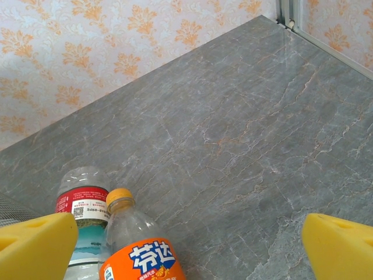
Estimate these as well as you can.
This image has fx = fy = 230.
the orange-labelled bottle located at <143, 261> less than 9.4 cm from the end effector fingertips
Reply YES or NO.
NO
